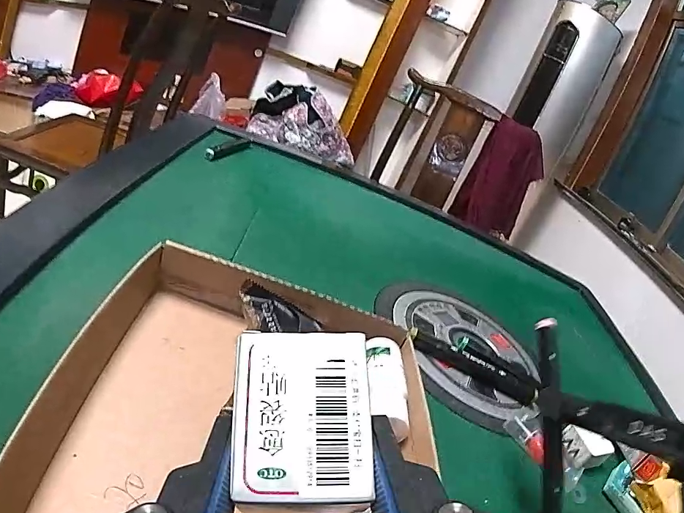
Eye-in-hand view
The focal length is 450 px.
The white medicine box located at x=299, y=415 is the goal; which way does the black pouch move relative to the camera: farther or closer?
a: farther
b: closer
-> b
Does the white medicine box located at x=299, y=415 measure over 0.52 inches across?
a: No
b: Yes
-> b
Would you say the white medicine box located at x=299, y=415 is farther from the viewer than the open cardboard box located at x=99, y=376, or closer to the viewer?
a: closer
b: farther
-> a
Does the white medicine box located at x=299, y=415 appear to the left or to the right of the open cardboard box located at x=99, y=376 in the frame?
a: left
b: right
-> b
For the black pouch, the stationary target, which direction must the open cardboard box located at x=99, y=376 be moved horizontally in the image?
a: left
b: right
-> b
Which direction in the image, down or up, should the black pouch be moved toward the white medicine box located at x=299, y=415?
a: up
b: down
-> b
